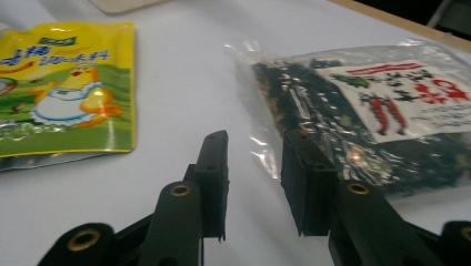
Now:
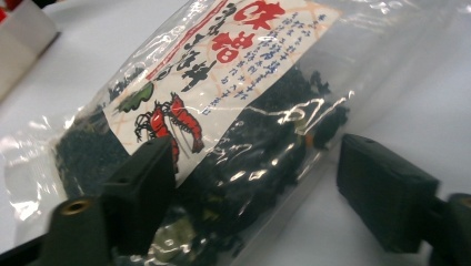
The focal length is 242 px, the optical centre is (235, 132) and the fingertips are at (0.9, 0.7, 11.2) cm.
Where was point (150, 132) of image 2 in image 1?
[371, 106]
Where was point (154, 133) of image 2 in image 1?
[374, 109]
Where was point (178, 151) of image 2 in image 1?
[388, 127]
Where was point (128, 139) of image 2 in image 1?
[352, 100]
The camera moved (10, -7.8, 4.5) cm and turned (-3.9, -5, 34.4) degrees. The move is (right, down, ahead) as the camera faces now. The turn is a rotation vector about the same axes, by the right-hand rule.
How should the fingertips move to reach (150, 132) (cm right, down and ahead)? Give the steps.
Match in image 1: (371, 106)
Lens distortion: small
Without the rotation = (371, 106) rotated by (3.9, 5, -34.4) degrees = (355, 4)
Shift in x = 355 - 150 = 205 px
Pixels from centre = 355 - 235 = 120 px
Depth = (focal length × move right - pixels from centre × move ahead) / shift = (242 × 10 - 120 × 4.5) / 205 = (2420 - 540) / 205 = 1880 / 205 = 9.2 cm
Right of the camera = (x - centre x) × depth / focal length = (150 - 235) × 9.2 / 242 = -3.2 cm
Down from the camera = (y - centre y) × depth / focal length = (132 - 132) × 9.2 / 242 = 0.0 cm
Offset = (right, down, depth) - fingertips = (-3.2, 0.0, 9.2) - (0.9, 0.7, 11.2) = (-4.1, -0.7, -2.0) cm
Between the fingers? maybe
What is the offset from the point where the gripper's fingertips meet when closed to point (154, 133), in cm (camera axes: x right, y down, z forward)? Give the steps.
Match in image 1: (374, 109)
Lens distortion: small
Without the rotation = (374, 109) rotated by (3.9, 5, -34.4) degrees = (360, 5)
Shift in x = 360 - 154 = 206 px
Pixels from centre = 360 - 235 = 125 px
Depth = (focal length × move right - pixels from centre × move ahead) / shift = (242 × 10 - 125 × 4.5) / 206 = (2420 - 562.5) / 206 = 1857.5 / 206 = 9.0 cm
Right of the camera = (x - centre x) × depth / focal length = (154 - 235) × 9.0 / 242 = -3.0 cm
Down from the camera = (y - centre y) × depth / focal length = (133 - 132) × 9.0 / 242 = 0.0 cm
Offset = (right, down, depth) - fingertips = (-3.0, 0.0, 9.0) - (0.9, 0.7, 11.2) = (-3.9, -0.7, -2.2) cm
Between the fingers? maybe
